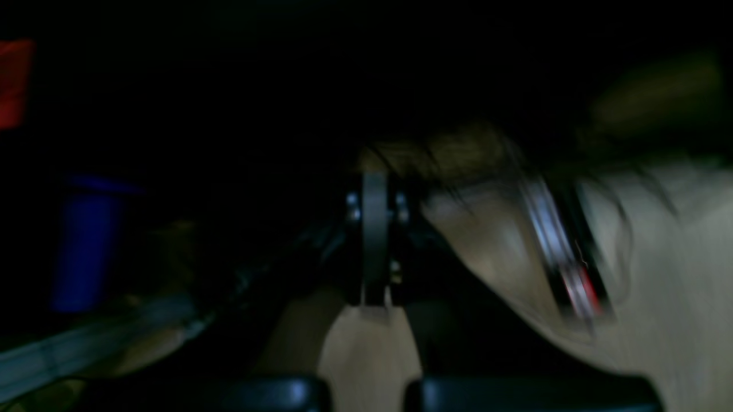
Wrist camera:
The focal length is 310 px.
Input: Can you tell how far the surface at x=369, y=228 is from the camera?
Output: about 93 millimeters
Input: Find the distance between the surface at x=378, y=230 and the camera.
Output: about 93 millimeters
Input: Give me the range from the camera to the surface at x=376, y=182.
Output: about 96 millimeters
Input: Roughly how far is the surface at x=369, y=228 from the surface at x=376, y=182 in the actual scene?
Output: about 14 millimeters
